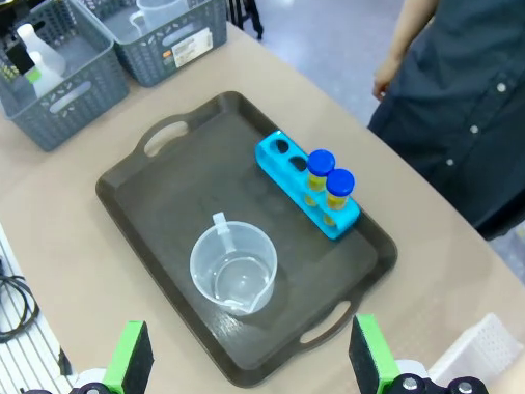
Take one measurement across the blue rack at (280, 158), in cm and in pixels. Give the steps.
Physical size: about 17.3 cm
Edge pixels: (261, 140), (349, 227)
Size in pixels = sqrt((349 - 261)^2 + (227 - 140)^2) = 124 px
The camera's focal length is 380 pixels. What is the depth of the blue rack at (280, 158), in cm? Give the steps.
Depth = focal length * physical size / size in pixels = 380 * 17.3 / 124 = 53.0 cm
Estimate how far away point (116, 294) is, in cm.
52.3
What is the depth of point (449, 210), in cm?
53.0
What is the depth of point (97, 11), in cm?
72.9
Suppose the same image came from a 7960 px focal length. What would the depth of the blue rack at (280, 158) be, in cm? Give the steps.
Depth = focal length * physical size / size in pixels = 7960 * 17.3 / 124 = 1110.5 cm
